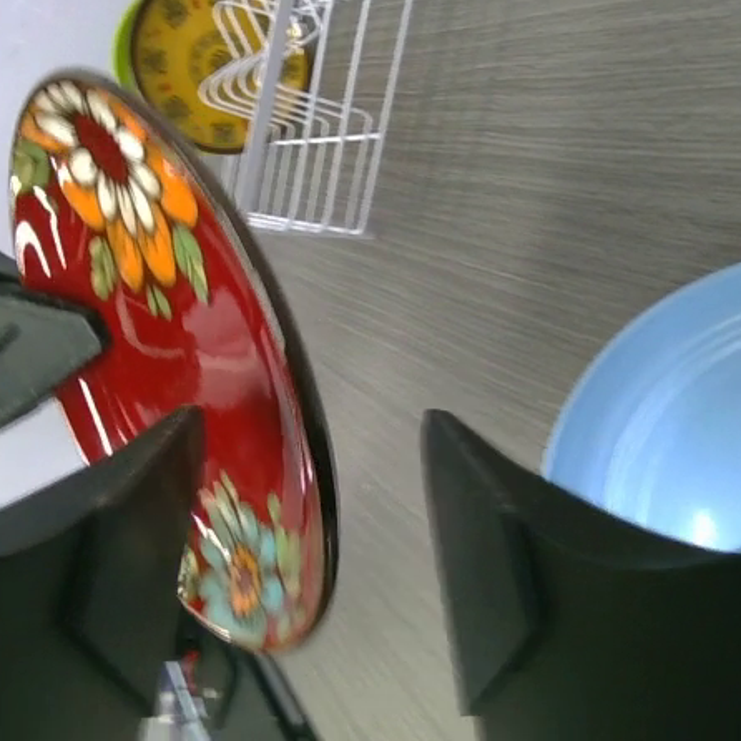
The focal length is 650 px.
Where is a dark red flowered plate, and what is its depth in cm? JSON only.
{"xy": [130, 230], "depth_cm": 17.4}
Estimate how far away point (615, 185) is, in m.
0.286
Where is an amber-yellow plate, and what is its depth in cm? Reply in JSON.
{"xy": [178, 47], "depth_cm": 52.5}
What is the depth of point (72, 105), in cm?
15.9
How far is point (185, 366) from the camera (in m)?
0.177
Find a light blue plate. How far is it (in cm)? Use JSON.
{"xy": [706, 426], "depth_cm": 23.4}
